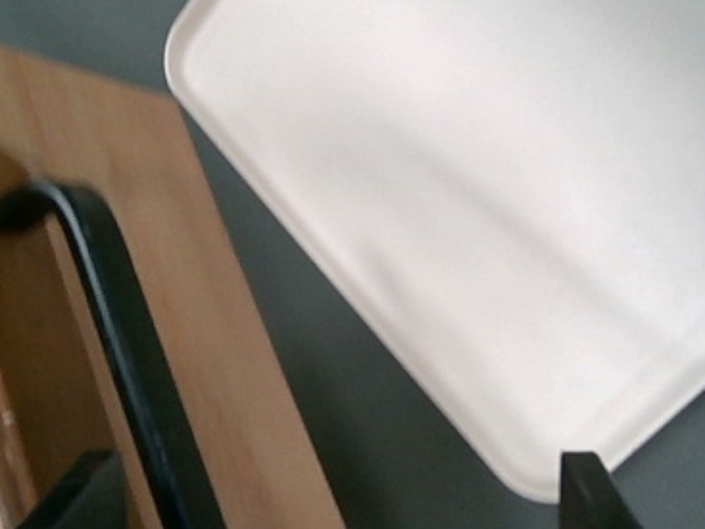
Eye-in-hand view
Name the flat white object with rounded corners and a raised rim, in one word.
Tray
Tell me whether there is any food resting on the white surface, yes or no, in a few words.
No, it's empty.
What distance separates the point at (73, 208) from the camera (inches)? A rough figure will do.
around 8 inches
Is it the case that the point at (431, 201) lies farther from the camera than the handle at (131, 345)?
yep
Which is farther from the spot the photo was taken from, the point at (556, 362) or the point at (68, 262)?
the point at (556, 362)
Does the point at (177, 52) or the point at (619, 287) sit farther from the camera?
the point at (177, 52)
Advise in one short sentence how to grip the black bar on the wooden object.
Close the gripper's fingers around the middle of the bar, one on each side.
